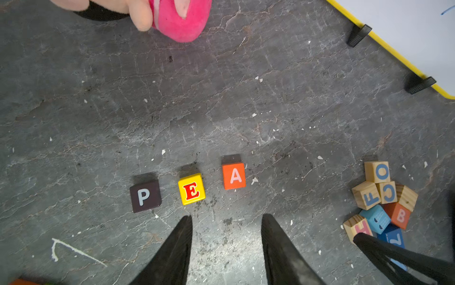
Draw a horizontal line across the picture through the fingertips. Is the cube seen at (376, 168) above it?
Yes.
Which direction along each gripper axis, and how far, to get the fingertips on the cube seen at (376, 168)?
23.4 cm right, 6.7 cm down, 13.7 cm forward.
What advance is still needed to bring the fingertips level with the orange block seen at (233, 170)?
10.8 cm.
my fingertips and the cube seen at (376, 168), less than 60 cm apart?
Yes.
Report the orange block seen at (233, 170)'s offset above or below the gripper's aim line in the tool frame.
4.6 cm down.
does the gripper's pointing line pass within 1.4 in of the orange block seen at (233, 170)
No.
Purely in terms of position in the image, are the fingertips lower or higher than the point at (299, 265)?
Higher.
